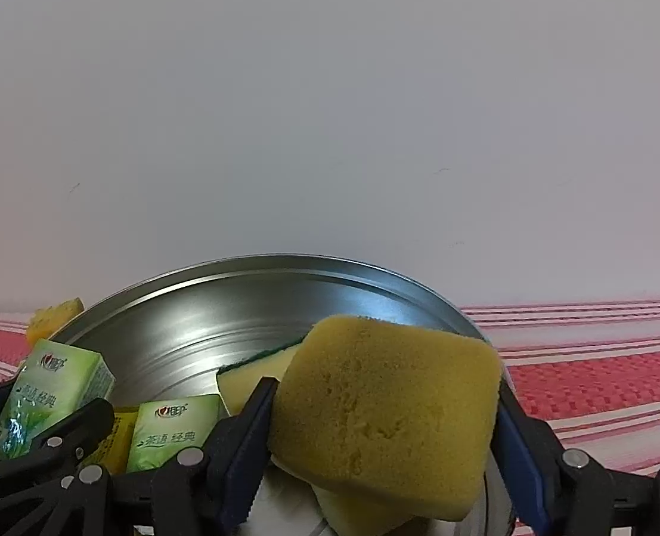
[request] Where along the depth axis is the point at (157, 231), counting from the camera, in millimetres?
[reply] 326 millimetres
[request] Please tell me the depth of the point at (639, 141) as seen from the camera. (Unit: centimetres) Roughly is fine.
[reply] 22 centimetres
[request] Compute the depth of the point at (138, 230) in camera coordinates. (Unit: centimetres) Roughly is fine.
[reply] 33 centimetres
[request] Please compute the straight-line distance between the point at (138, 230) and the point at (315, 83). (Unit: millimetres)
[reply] 217 millimetres
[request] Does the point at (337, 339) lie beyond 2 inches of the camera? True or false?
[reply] True
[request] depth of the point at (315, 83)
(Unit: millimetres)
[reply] 253 millimetres
